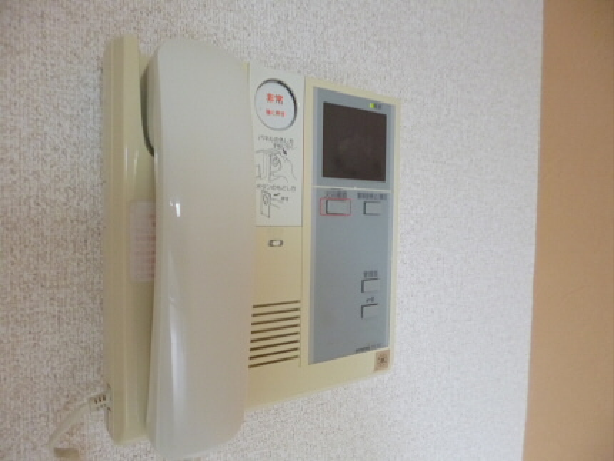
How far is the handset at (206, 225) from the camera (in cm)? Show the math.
Edge pixels: (201, 44), (198, 455)
Physical span ≈ 22.8 cm
Apparent span = √((201 − 198)² + (455 − 44)²) = 411 px
Focal length ≈ 430 px
Depth = focal length × physical span / apparent span = 430 × 22.8 / 411 = 23.9 cm
